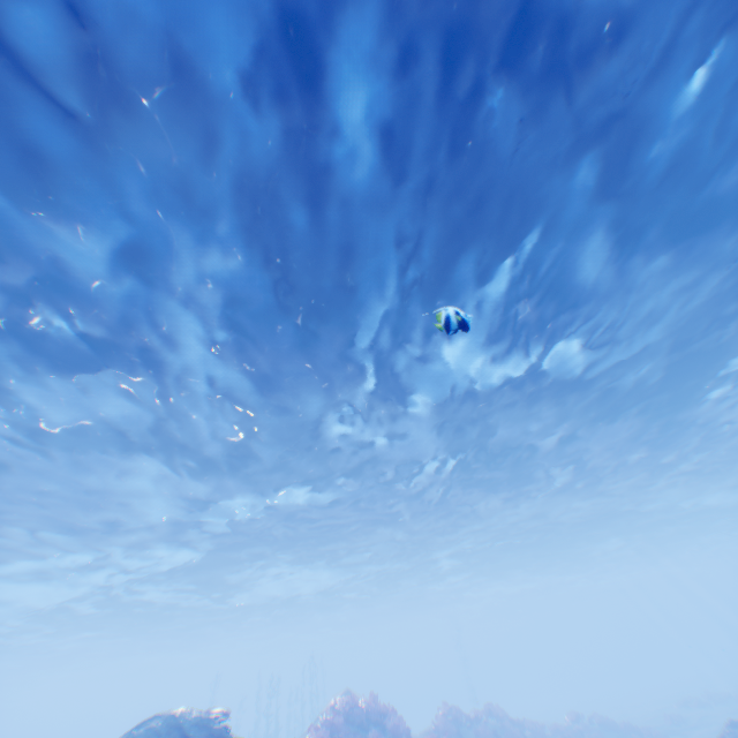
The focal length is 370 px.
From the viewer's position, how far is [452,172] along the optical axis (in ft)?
26.6

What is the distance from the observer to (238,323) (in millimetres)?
10445

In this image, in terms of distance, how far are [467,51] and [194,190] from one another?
5844 millimetres

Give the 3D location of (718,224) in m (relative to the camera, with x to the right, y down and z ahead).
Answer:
(9.60, -3.97, 10.12)

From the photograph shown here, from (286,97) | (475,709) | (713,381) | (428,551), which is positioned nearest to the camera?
(286,97)

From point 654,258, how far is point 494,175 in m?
6.11

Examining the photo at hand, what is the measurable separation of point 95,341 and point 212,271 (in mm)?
4246

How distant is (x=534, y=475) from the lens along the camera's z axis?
72.1 feet

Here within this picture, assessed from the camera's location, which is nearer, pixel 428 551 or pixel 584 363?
pixel 584 363

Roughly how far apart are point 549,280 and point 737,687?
50365 mm

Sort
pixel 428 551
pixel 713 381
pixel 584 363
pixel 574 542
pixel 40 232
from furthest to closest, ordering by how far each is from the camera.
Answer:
pixel 574 542 → pixel 428 551 → pixel 713 381 → pixel 584 363 → pixel 40 232

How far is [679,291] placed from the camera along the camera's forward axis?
11883 millimetres

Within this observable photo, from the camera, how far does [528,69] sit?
6.90m

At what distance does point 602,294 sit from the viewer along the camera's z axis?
11.5m

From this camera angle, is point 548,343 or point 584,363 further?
point 584,363

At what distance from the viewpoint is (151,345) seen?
10.6 m

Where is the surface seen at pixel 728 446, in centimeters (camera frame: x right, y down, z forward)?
(2213, 480, 2273)

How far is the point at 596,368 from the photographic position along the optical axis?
1451 centimetres

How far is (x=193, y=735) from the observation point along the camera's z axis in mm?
9484

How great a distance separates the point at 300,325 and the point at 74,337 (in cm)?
607

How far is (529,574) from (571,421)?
1533 inches

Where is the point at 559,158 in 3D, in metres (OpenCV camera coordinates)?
(4.24, -4.68, 8.20)

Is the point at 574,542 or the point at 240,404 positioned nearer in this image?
the point at 240,404
